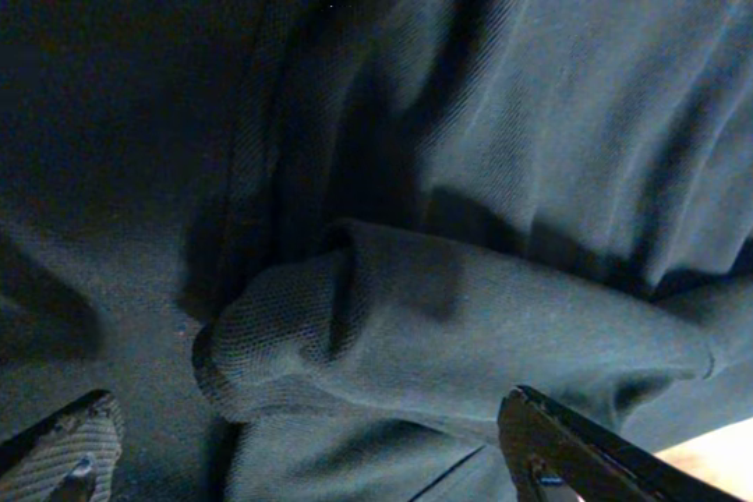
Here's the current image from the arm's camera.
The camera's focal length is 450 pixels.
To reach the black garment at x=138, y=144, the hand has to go left.
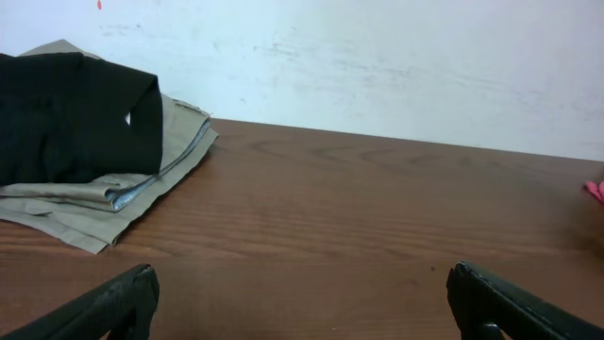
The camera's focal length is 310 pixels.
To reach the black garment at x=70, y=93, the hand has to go left.
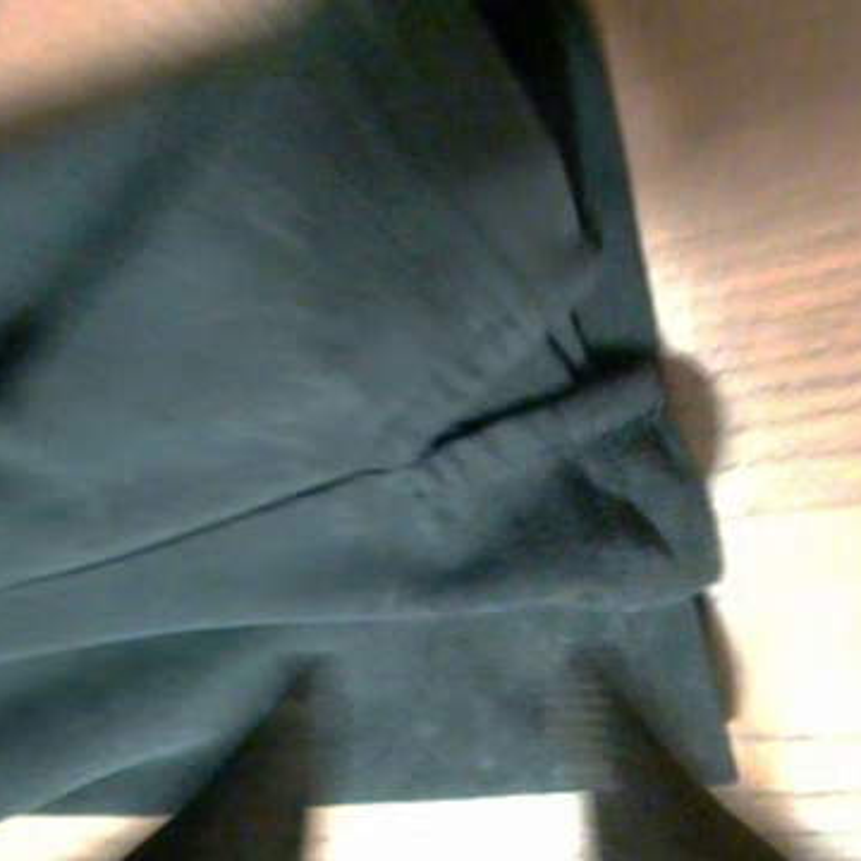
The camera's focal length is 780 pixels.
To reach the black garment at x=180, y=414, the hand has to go left.
